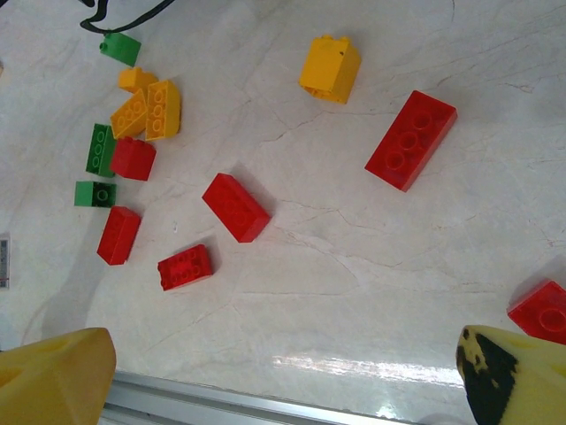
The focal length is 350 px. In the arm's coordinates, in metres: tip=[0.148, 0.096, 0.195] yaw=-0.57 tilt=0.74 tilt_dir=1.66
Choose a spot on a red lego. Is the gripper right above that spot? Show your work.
Red lego: pixel (541, 310)
Going straight down, the gripper lands at: (410, 283)
Offset right in the picture ≈ 0.076 m
Offset up in the picture ≈ -0.011 m
Picture right, in the arm's axes = (cos(yaw), sin(yaw)) = (cos(-0.57), sin(-0.57)) = (0.842, -0.540)
Picture up, in the arm's axes = (-sin(yaw), cos(yaw)) = (0.540, 0.842)
Move = offset right · picture right + offset up · picture up = 0.076 · (0.842, -0.540) + (-0.011) · (0.540, 0.842) = (0.058, -0.050) m
Target = tip + move = (0.148, 0.096) + (0.058, -0.050) = (0.206, 0.046) m
Distance to move = √(0.058² + (-0.050)²) = 0.077 m
Lined up (within 0.02 m)? 0.077 ≥ 0.02, so no
